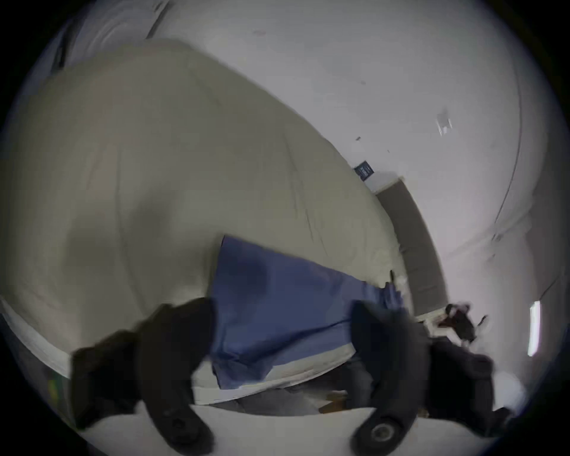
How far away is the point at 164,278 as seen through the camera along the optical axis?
0.130 m

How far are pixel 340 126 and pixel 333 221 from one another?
0.919 metres

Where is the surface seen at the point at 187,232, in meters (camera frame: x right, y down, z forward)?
(-0.108, 0.005, 0.166)

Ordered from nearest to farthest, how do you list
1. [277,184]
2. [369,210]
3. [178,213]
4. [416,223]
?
[178,213]
[277,184]
[369,210]
[416,223]

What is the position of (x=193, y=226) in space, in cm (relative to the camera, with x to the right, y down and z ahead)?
(-10.5, -0.2, 17.4)

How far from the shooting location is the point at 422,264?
2.974ft

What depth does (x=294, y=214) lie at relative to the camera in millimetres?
324

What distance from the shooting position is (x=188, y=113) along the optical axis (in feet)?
0.743

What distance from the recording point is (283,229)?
28.4 cm

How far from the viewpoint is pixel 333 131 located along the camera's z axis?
3.392ft

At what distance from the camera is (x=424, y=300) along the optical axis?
80.3 cm

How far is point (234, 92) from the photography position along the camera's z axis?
0.386 m

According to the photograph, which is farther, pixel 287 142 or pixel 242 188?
pixel 287 142

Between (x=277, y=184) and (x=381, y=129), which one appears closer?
(x=277, y=184)

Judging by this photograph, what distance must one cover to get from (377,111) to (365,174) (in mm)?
584

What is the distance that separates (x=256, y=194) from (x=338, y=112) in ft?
3.390

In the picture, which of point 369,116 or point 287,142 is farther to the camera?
point 369,116

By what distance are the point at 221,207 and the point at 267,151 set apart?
0.205 m

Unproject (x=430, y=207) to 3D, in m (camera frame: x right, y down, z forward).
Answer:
(1.940, -0.287, 1.698)

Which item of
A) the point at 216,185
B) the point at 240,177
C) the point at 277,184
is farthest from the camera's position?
the point at 277,184

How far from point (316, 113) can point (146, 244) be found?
1.153 m

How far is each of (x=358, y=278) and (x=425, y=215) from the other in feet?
7.546

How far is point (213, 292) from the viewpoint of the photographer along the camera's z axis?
158mm
